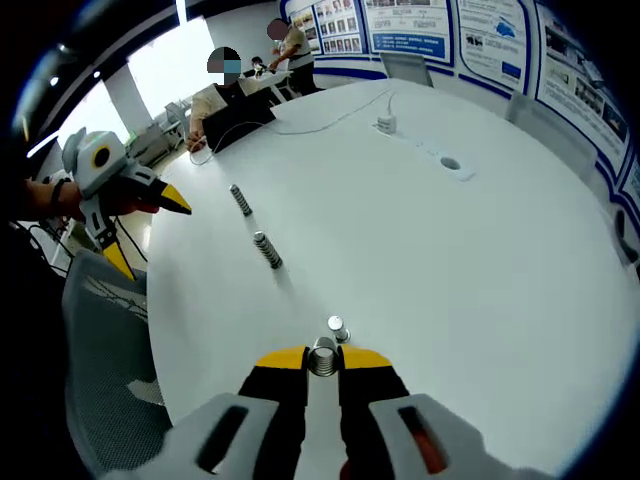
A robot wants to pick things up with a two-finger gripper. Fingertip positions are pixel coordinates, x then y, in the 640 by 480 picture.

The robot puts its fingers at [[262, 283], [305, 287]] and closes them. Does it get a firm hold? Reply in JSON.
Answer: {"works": false, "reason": "misses"}

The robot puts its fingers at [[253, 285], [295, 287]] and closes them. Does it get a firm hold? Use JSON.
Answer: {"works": false, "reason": "misses"}

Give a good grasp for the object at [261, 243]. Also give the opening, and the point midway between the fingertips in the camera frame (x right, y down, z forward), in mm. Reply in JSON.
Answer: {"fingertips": [[266, 264], [271, 241]], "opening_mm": 32, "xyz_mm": [-63, 6, 236]}

